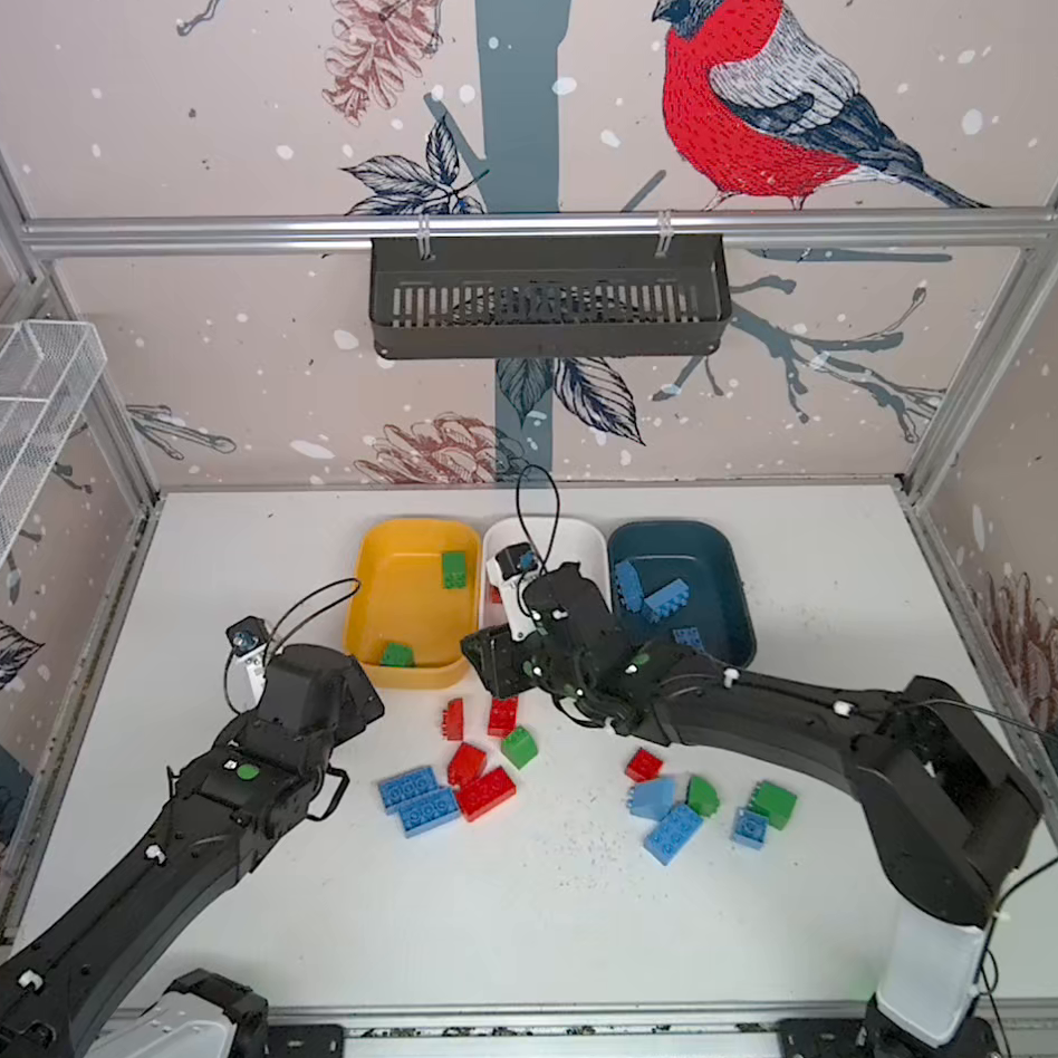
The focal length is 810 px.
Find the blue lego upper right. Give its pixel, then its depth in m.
(631, 586), 1.072 m
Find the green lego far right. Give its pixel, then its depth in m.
(765, 796), 0.895 m
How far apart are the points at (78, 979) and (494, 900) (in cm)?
48.3
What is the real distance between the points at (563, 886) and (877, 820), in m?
0.440
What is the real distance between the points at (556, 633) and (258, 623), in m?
0.279
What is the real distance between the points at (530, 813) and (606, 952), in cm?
16.0
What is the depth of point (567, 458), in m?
1.246
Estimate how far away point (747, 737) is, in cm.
58.8
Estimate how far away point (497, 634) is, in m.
0.793
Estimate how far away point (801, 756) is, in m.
0.552
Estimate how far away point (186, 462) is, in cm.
123.7
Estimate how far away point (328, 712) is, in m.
0.659
